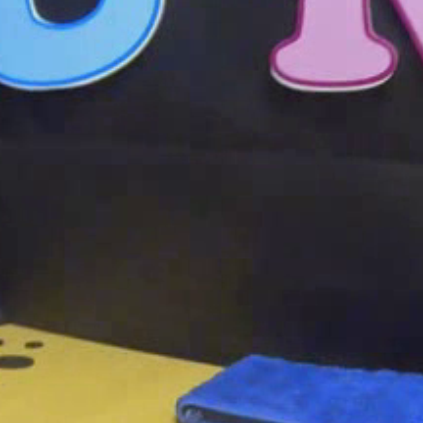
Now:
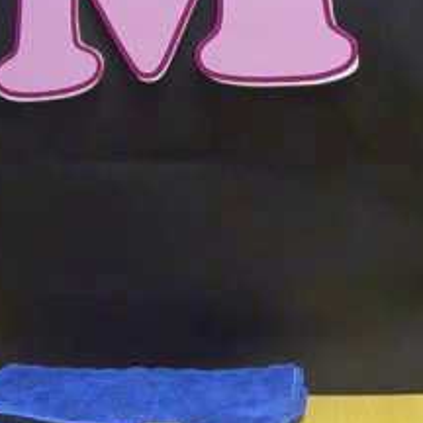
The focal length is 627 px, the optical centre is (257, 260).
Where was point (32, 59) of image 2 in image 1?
[316, 46]
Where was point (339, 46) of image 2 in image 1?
out of view
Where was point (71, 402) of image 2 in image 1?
[334, 410]
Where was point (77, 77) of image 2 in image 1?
[367, 70]
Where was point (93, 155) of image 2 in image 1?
[370, 153]
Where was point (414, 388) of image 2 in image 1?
out of view
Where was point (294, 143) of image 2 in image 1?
out of view
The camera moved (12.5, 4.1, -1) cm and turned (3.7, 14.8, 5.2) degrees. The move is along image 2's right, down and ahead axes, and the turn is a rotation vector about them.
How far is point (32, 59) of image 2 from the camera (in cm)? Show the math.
Match in image 1: (316, 46)
Lens distortion: too large to triangulate
Depth by eye ≈ 62.6 cm
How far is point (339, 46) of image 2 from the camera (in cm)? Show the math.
Match in image 1: out of view, so can't triangulate
Depth by eye ≈ 58.7 cm
